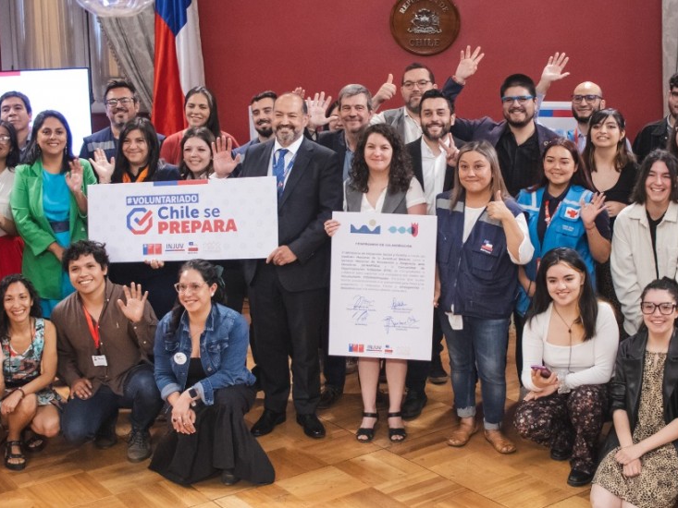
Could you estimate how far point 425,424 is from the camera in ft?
14.8

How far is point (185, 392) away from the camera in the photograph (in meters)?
3.88

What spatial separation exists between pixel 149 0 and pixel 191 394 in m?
1.75

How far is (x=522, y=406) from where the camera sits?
399 centimetres

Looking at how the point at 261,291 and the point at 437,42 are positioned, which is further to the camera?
the point at 437,42

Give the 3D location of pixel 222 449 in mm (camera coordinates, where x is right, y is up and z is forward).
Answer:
(-454, -764, 3826)

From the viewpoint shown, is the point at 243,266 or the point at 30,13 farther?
the point at 30,13

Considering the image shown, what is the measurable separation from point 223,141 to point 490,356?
1.55 metres

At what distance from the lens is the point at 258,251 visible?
4.24 m

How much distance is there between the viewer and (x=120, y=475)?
3987 mm

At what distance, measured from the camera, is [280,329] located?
4.38 m

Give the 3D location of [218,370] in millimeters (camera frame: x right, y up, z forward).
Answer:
(-488, -476, 3986)

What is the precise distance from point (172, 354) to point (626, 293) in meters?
1.87

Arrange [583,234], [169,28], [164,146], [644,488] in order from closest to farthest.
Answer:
[644,488]
[583,234]
[164,146]
[169,28]

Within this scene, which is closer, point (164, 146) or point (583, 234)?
point (583, 234)

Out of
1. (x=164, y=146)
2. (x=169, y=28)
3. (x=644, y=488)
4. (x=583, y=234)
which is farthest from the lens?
(x=169, y=28)

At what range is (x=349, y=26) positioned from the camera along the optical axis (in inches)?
284

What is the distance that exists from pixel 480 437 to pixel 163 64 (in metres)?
3.83

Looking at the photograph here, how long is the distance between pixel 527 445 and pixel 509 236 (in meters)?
0.97

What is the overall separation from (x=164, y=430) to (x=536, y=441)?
168 cm

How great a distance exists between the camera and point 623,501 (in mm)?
3414

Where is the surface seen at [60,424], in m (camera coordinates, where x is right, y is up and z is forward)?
(-1.18, -0.72, 4.17)

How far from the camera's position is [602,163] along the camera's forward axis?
421 cm
